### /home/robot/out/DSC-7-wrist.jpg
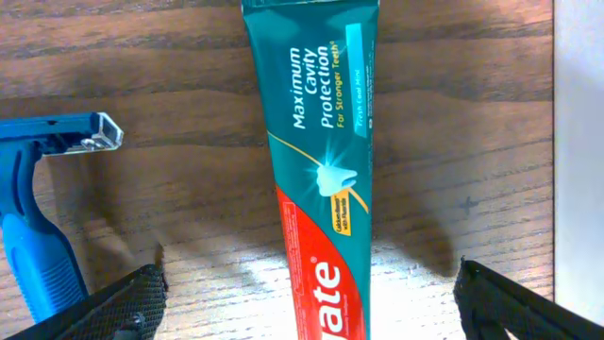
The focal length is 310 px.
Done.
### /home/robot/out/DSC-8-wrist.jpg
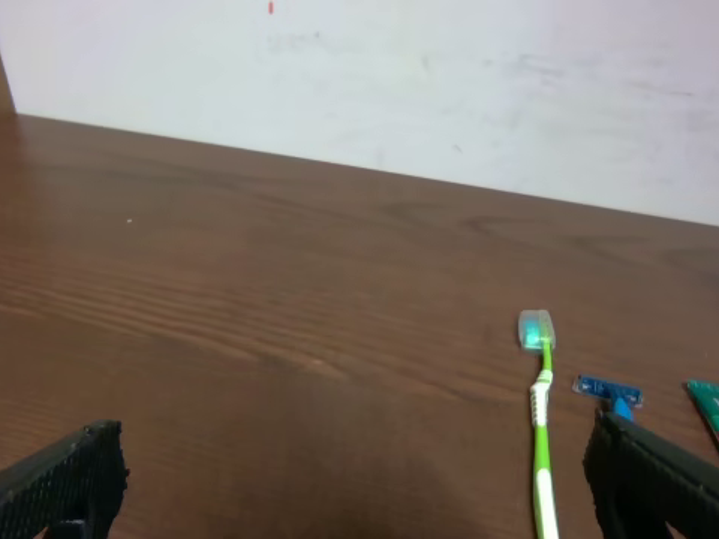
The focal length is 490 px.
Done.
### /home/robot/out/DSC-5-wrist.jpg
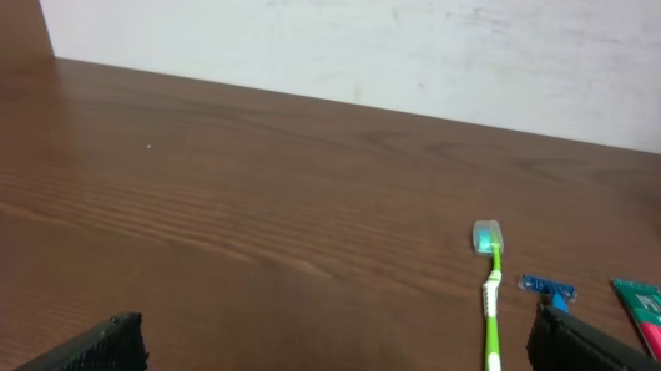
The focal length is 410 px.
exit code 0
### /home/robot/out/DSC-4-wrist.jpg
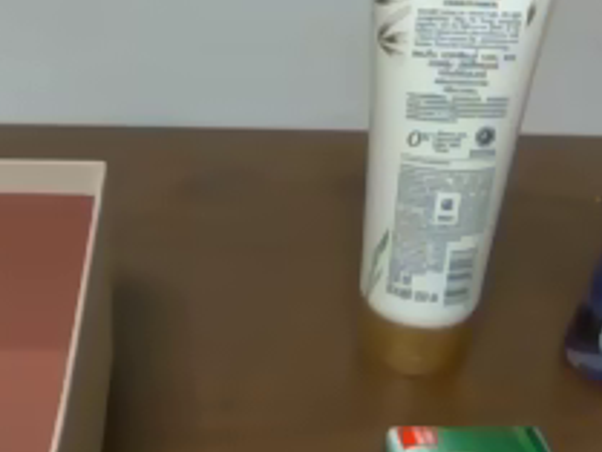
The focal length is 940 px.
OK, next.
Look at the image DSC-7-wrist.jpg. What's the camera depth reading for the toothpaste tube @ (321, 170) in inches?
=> Maybe 2.9 inches.
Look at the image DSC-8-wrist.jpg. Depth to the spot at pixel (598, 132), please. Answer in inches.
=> 21.6 inches from the camera.
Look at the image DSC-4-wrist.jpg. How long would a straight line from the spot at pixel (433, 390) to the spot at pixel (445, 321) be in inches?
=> roughly 1.1 inches
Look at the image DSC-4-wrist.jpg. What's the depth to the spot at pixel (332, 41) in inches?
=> 23.9 inches from the camera.
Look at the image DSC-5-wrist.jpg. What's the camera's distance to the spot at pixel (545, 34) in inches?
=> 20.4 inches, roughly.
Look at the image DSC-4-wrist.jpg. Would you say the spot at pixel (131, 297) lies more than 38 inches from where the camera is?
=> no
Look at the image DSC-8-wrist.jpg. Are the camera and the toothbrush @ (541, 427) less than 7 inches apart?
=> no
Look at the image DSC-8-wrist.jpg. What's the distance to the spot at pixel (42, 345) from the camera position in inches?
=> I'd estimate 12.2 inches.
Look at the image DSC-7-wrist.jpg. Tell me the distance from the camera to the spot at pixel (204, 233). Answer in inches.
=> It's 3.7 inches away.
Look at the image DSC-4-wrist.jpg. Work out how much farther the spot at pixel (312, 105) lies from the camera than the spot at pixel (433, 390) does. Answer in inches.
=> 9.1 inches farther.
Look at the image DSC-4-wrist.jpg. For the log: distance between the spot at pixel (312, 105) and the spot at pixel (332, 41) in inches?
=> It's about 1.7 inches.
